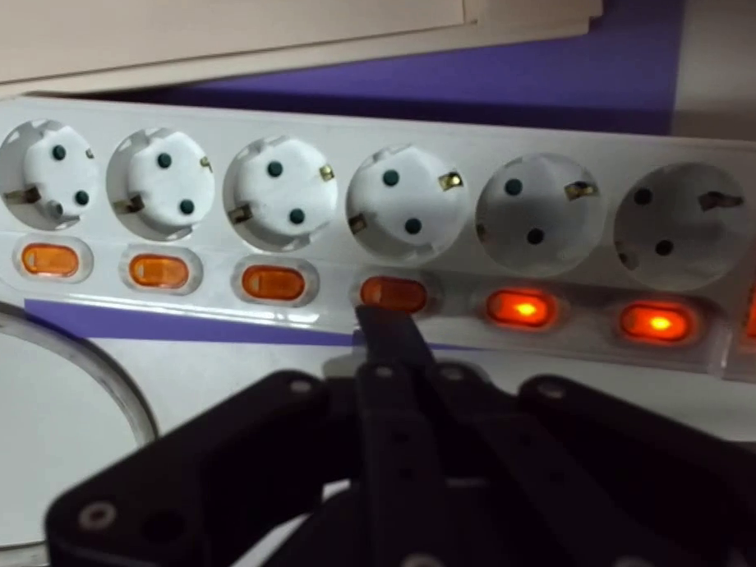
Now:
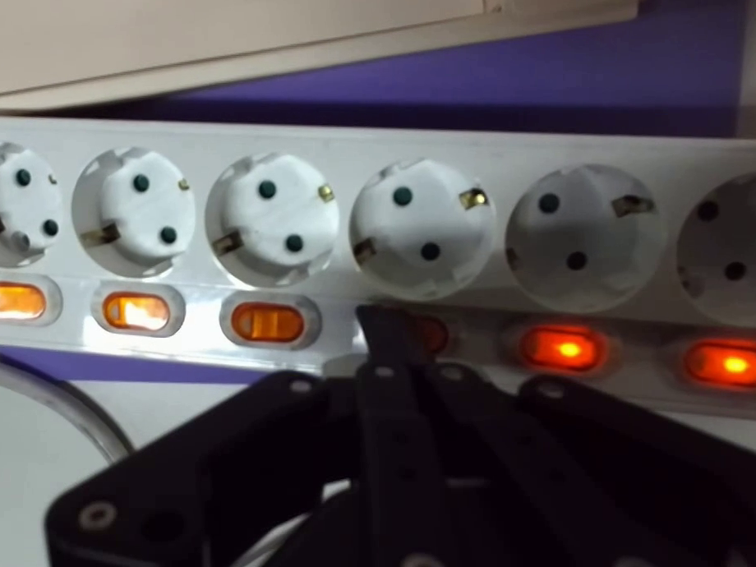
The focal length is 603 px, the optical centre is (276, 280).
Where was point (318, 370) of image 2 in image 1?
[316, 325]
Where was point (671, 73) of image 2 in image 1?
[620, 80]
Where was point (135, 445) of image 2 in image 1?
[147, 396]
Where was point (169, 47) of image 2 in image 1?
[190, 42]
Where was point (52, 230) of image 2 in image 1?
[83, 200]
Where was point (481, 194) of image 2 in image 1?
[456, 177]
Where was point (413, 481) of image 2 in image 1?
on the gripper
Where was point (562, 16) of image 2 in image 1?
[528, 29]
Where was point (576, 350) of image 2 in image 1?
[532, 310]
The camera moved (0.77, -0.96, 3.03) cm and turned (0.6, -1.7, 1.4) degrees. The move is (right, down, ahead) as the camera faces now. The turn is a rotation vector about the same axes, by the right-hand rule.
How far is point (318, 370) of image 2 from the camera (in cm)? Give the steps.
In image 1: (316, 325)
Lens distortion: small
Without the rotation = (316, 325) rotated by (-0.6, 1.7, -1.4) degrees = (335, 330)
Disparity in y = 330 - 370 = -40 px
Pixels from centre = 330 - 280 = 50 px
Depth = (focal length * move down - pixels from centre * move ahead) / disparity = (603 * (-0.96) - 50 * 3.03) / (-40) = (-578.88 - 151.5) / (-40) = -730.38 / (-40) = 18.3 cm
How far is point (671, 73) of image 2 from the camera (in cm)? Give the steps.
In image 1: (620, 80)
Lens distortion: small
Without the rotation = (620, 80) rotated by (-0.6, 1.7, -1.4) degrees = (638, 75)
Disparity in x = 638 - 671 = -33 px
Pixels from centre = 638 - 276 = 362 px
Depth = (focal length * move right - pixels from centre * move ahead) / disparity = (603 * 0.77 - 362 * 3.03) / (-33) = (464.31 - 1096.86) / (-33) = -632.55 / (-33) = 19.2 cm
